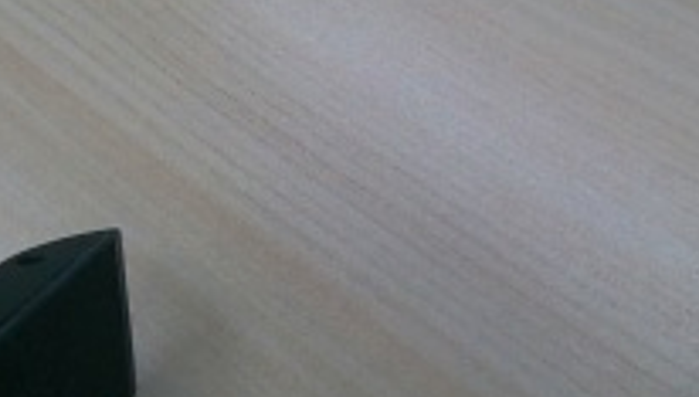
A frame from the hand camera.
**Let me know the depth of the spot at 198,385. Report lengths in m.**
0.096 metres.

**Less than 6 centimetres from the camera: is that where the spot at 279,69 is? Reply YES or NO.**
NO.

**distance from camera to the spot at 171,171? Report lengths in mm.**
111 millimetres.

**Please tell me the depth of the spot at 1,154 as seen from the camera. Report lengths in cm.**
11.4 centimetres.

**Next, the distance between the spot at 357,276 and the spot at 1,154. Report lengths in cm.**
5.7 centimetres.

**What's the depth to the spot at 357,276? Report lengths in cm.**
10.1 centimetres.

